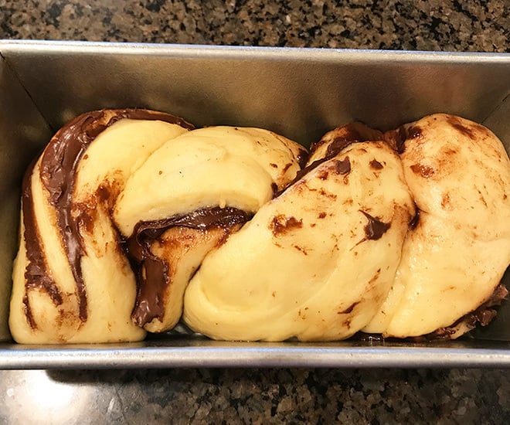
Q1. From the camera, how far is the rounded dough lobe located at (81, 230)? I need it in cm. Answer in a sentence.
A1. The rounded dough lobe located at (81, 230) appears at a camera distance of 33.6 cm.

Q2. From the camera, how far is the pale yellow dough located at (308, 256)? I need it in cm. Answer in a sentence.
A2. The pale yellow dough located at (308, 256) appears at a camera distance of 33.3 cm.

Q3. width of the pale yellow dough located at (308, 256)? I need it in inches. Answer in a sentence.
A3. The span of the pale yellow dough located at (308, 256) from edge to edge is 2.4 in.

